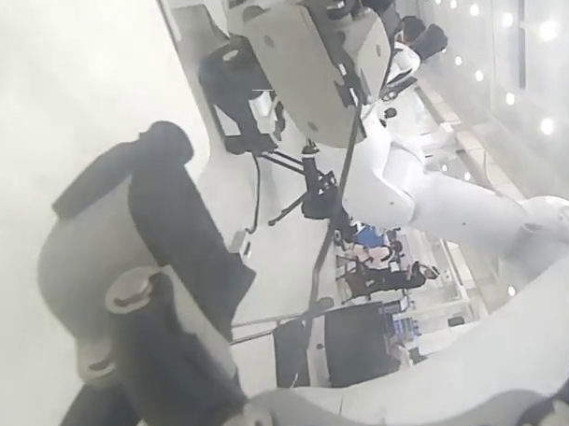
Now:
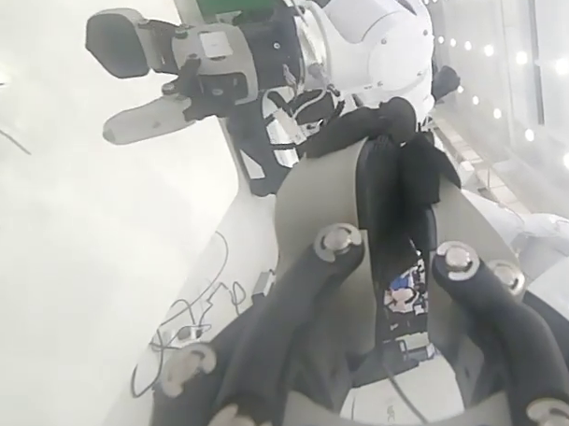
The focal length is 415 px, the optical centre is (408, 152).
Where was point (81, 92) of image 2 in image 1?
[1, 42]
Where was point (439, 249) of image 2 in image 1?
moved
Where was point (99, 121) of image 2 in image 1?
[27, 80]
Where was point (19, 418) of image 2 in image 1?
out of view
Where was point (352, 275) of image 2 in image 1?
moved
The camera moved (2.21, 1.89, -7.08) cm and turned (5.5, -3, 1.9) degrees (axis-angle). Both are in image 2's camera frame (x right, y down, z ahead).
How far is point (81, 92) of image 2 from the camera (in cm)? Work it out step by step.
Match in image 1: (1, 42)
Lens distortion: small
Without the rotation = (1, 42) rotated by (-5.5, 3, -1.9) degrees = (46, 100)
Disparity in x = 46 - 81 = -35 px
Pixels from centre = 46 - 408 = -362 px
Depth = (focal length * move right - pixels from centre * move ahead) / disparity = (415 * 2.21 - (-362) * (-7.08)) / (-35) = (917.15 - 2562.96) / (-35) = -1645.81 / (-35) = 47.0 cm
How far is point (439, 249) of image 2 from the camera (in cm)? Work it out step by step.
Match in image 1: it moved, so can't triangulate
Depth ≈ 9.5 cm
